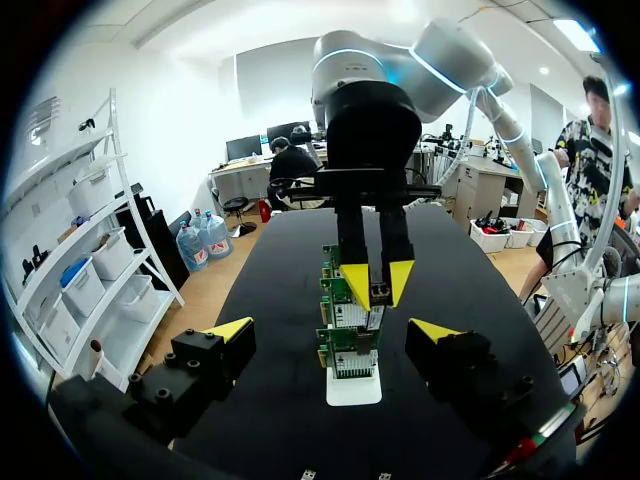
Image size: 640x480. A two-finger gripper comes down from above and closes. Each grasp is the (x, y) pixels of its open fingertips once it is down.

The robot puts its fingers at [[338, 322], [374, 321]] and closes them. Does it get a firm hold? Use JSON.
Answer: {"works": false, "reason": "finger_hits_object"}

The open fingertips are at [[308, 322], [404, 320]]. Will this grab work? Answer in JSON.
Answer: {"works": true}

